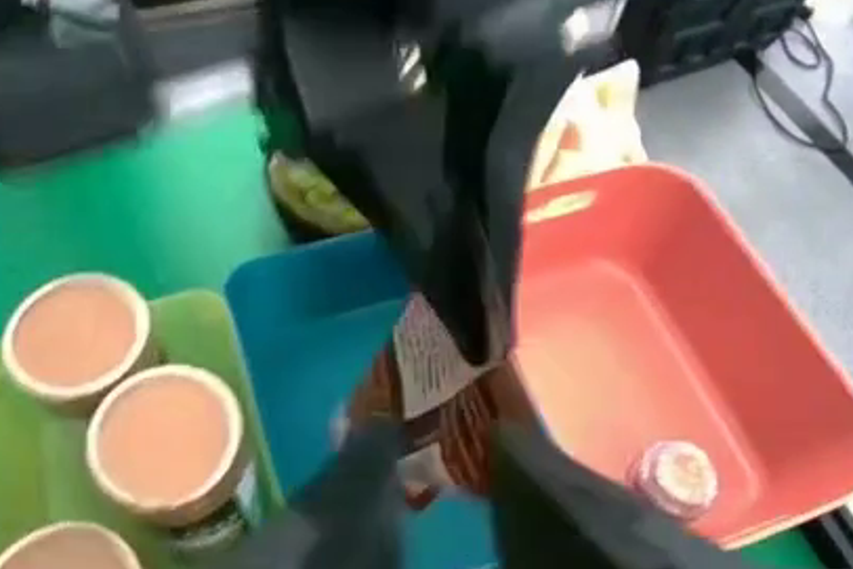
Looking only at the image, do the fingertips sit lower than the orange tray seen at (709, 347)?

Yep.

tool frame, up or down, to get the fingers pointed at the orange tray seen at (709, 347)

Down.

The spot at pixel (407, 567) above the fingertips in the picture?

Nope.

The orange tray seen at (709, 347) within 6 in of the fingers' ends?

Nope.

